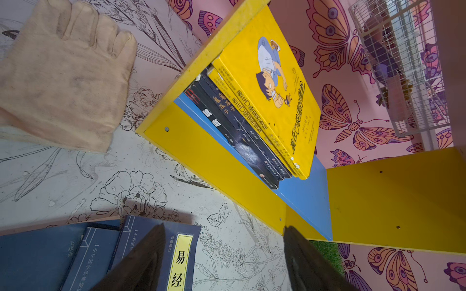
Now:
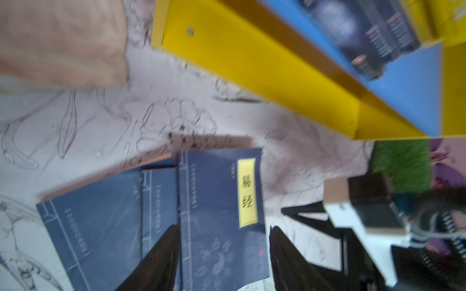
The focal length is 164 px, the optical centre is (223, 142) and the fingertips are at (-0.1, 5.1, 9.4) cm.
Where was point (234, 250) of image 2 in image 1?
out of view
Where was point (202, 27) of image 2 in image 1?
[176, 129]
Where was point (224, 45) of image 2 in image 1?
[189, 142]
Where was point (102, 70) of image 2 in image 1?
[91, 140]
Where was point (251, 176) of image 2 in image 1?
[186, 253]
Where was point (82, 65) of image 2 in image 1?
[77, 133]
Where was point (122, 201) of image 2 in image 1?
[52, 256]
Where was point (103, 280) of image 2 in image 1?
out of view
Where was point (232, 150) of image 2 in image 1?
[175, 224]
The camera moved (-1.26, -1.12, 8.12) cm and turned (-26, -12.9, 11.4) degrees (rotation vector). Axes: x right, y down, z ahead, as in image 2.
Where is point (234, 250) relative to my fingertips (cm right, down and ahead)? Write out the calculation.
Same point in image 1: out of view, so can't triangulate
Estimated depth ≈ 22.7 cm
Right of the camera ≈ 1.5 cm
Down from the camera ≈ 14.1 cm
From the fingertips = (right, down, depth) - fingertips = (1.5, 14.1, 22.7) - (-0.1, 5.1, 9.4) = (1.6, 9.0, 13.3) cm
Is that point where the fingertips would close? no
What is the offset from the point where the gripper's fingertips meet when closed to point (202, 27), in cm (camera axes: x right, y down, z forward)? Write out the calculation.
Same point in image 1: (176, 129)
Lens distortion: small, but non-square pixels can throw off triangulation
Estimated depth ≈ 23.6 cm
Right of the camera ≈ -3.0 cm
Down from the camera ≈ -15.4 cm
From the fingertips = (right, down, depth) - fingertips = (-3.0, -15.4, 23.6) - (-0.1, 5.1, 9.4) = (-2.9, -20.5, 14.2) cm
Is that point where the fingertips would close? no
